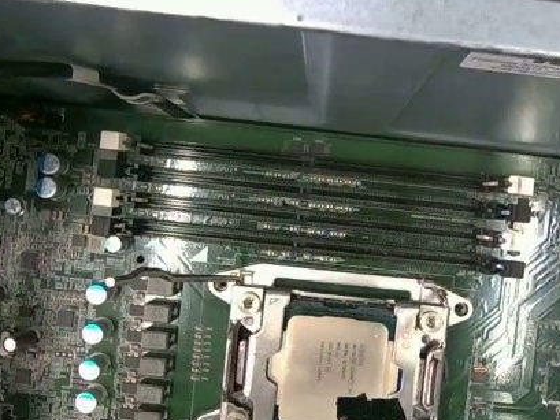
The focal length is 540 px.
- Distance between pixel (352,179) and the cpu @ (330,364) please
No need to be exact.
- That's roughly 7 cm.
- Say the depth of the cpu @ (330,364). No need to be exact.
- I'd say 21 cm.
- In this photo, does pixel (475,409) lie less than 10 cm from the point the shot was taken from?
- nope
